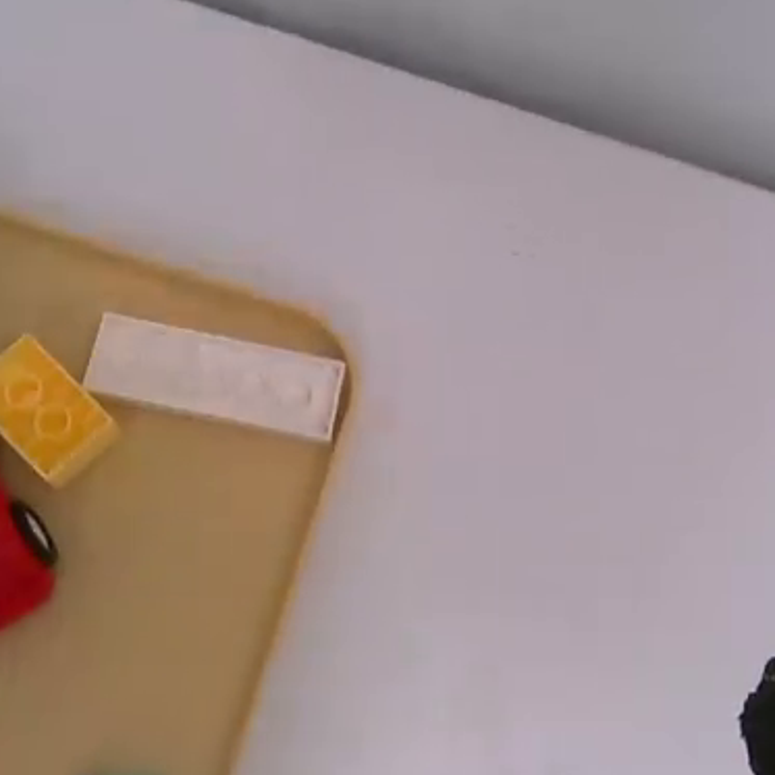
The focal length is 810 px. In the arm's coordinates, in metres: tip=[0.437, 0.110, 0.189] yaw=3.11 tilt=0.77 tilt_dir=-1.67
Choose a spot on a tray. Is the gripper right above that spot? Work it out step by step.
Tray: at (198, 566)
Going straight down, the gripper lands at: (314, 681)
Offset right in the picture ≈ -0.044 m
Offset up in the picture ≈ 0.042 m
Picture right, in the arm's axes = (cos(yaw), sin(yaw)) = (cos(3.11), sin(3.11)) = (-1.000, 0.032)
Picture up, in the arm's axes = (-sin(yaw), cos(yaw)) = (-0.032, -1.000)
Move = offset right × picture right + offset up × picture up = -0.044 × (-1.000, 0.032) + 0.042 × (-0.032, -1.000) = (0.043, -0.043) m
Target = tip + move = (0.437, 0.110) + (0.043, -0.043) = (0.480, 0.067) m
Distance to move = √(0.043² + (-0.043)²) = 0.061 m
Lined up (within 0.02 m)? 0.061 ≥ 0.02, so no
